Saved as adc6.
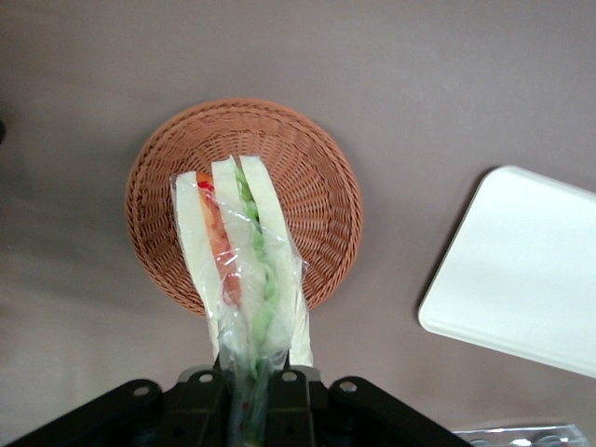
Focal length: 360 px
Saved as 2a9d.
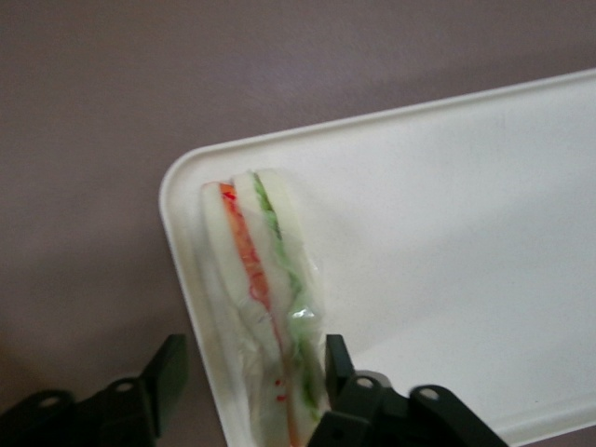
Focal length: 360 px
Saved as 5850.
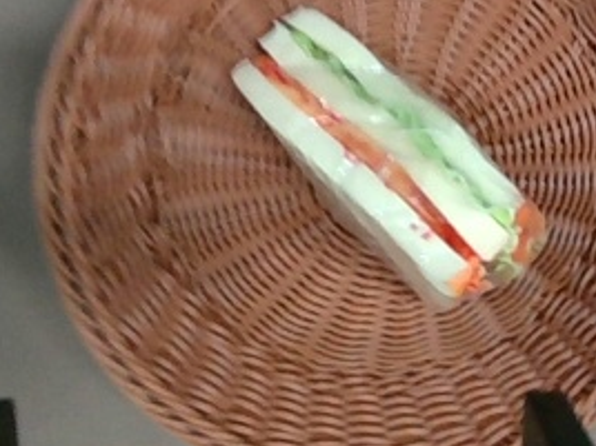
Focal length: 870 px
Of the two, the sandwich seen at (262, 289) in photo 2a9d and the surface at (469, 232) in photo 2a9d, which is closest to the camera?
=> sandwich seen at (262, 289) in photo 2a9d
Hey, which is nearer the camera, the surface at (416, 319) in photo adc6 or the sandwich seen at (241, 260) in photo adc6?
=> sandwich seen at (241, 260) in photo adc6
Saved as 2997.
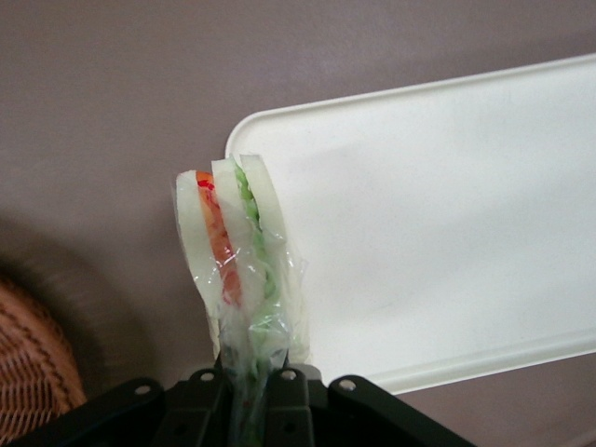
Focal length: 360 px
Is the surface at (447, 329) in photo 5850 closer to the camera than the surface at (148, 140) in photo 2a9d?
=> no
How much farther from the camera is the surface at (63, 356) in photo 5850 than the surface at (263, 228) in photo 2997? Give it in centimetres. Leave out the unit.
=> 30.7
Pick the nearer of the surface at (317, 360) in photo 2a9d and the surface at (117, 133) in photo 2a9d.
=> surface at (317, 360) in photo 2a9d
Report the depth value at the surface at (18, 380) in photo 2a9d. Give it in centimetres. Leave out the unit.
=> 23.7
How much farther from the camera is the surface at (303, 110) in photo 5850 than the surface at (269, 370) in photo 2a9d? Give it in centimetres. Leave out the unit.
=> 16.9
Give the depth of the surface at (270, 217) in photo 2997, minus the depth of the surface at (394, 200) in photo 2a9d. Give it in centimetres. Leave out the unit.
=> -10.0
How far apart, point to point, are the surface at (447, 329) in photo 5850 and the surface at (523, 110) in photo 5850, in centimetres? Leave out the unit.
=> 11.5
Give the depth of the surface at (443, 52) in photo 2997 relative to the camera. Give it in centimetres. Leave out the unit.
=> 28.1
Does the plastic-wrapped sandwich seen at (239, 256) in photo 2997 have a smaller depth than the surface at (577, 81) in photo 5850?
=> yes
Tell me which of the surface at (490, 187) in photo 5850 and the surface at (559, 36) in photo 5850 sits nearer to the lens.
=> surface at (490, 187) in photo 5850
